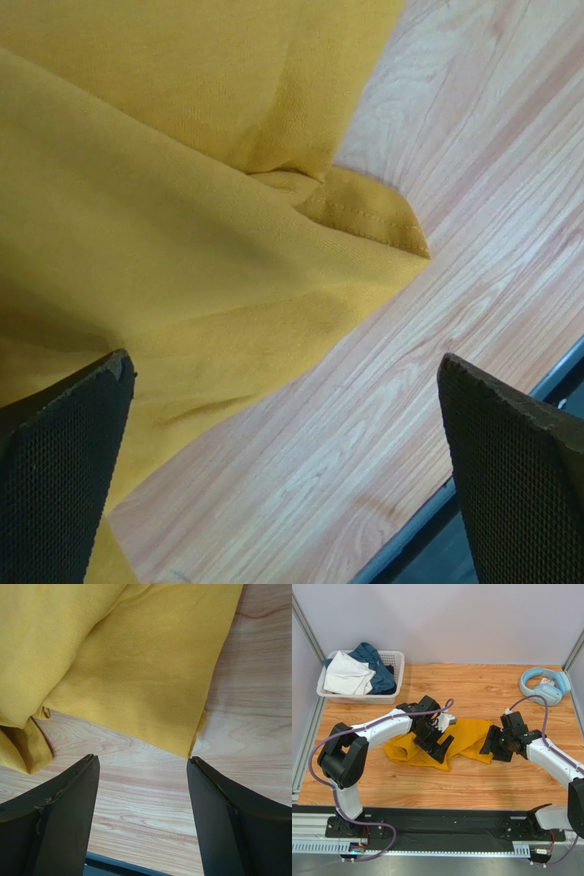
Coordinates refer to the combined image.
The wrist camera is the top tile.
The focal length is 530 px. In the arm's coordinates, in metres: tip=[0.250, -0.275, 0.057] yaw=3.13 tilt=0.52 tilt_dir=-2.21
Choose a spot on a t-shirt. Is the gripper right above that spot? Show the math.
T-shirt: pixel (65, 183)
Where the gripper would land: (257, 317)
Error right in the picture ≈ -0.052 m
Error up in the picture ≈ 0.048 m
Picture right, in the arm's axes = (cos(yaw), sin(yaw)) = (cos(3.13), sin(3.13)) = (-1.000, 0.012)
Picture up, in the arm's axes = (-sin(yaw), cos(yaw)) = (-0.012, -1.000)
Move = error right × picture right + error up × picture up = -0.052 × (-1.000, 0.012) + 0.048 × (-0.012, -1.000) = (0.051, -0.049) m
Goal = tip + move = (0.250, -0.275) + (0.051, -0.049) = (0.301, -0.324) m
Length of the move = √(0.051² + (-0.049)²) = 0.071 m
Lined up (within 0.02 m)? 0.071 ≥ 0.02, so no
